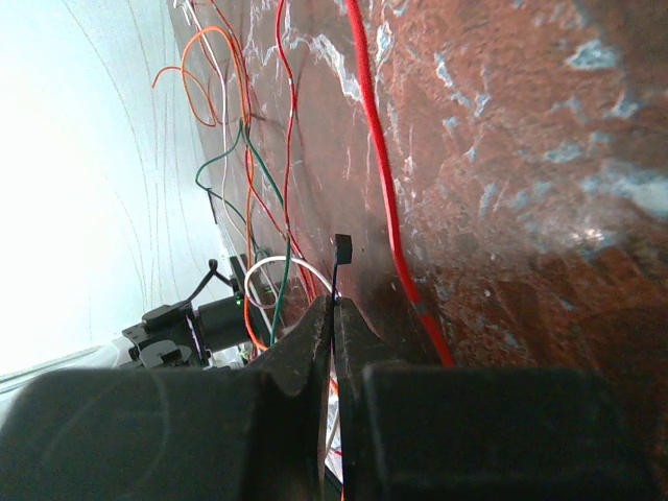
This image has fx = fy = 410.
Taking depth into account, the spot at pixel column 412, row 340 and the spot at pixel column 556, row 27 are 0.086 m apart.
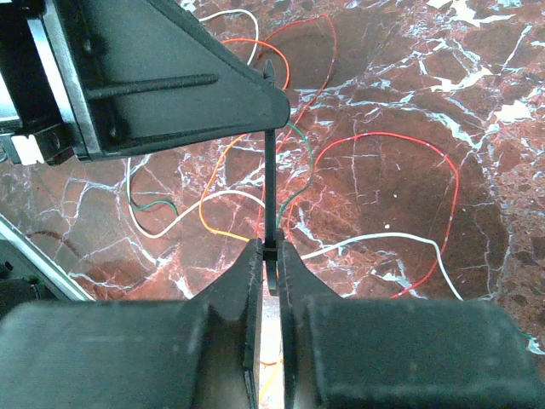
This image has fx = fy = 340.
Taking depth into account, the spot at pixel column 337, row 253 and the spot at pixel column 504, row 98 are 0.169 m apart.
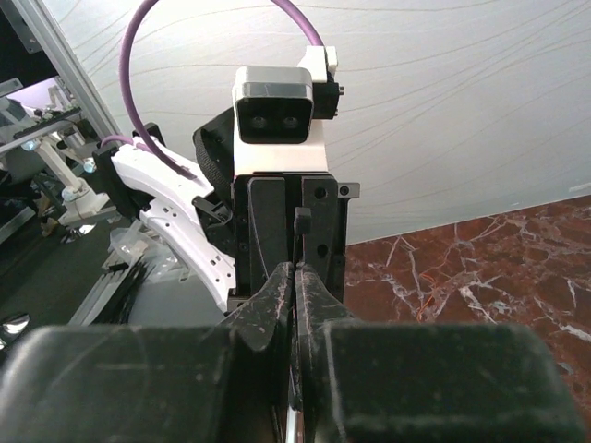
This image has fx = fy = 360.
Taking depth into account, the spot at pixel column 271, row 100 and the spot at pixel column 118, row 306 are 0.808 m apart.
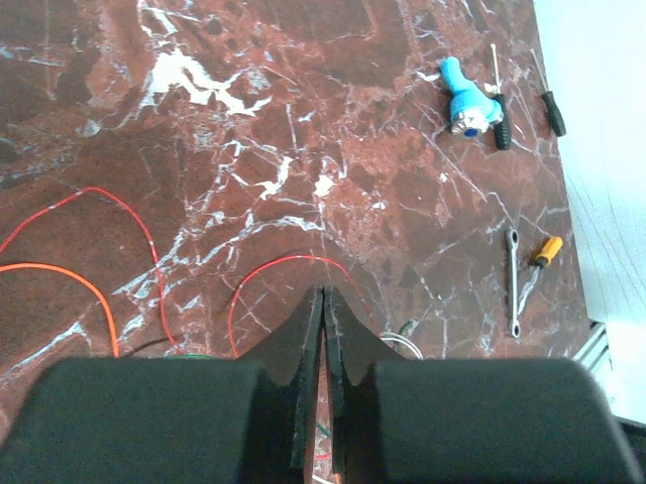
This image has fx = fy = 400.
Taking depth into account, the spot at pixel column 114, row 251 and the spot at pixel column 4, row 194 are 0.057 m apart.
